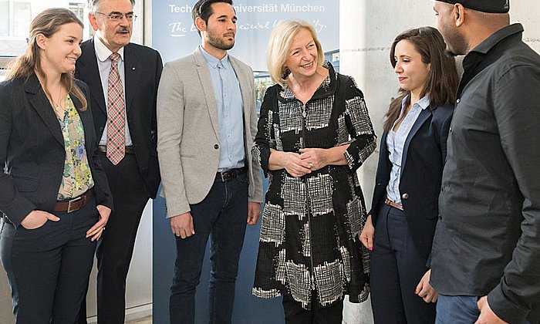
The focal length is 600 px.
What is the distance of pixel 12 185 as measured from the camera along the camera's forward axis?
2.33m

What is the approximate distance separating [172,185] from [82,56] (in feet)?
2.52

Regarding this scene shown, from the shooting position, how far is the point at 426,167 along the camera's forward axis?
85.4 inches

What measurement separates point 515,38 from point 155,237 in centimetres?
243

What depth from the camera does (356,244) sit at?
2633mm

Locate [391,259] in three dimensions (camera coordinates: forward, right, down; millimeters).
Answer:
(2363, 476, 382)

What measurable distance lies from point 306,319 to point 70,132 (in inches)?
52.3

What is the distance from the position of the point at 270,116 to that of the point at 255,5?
1.02 meters

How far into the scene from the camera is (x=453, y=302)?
163cm

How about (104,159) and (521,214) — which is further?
(104,159)

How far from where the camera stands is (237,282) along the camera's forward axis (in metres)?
3.55

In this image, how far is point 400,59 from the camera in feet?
7.52

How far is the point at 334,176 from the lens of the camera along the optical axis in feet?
8.62

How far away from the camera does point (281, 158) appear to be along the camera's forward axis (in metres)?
2.62

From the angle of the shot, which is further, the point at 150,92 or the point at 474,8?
the point at 150,92

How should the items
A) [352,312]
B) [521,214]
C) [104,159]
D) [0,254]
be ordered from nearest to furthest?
[521,214] → [0,254] → [104,159] → [352,312]

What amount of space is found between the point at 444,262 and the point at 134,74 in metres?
1.89

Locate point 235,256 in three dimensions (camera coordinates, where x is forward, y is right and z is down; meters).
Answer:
(3.12, -0.18, 0.49)

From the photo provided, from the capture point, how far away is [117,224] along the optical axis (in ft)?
9.81

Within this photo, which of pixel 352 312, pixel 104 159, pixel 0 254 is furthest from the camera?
pixel 352 312

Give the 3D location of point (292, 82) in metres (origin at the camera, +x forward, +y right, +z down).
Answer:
(2.72, 0.10, -0.36)

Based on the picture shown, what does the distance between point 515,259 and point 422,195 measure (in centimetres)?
80

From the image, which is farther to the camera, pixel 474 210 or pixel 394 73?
pixel 394 73
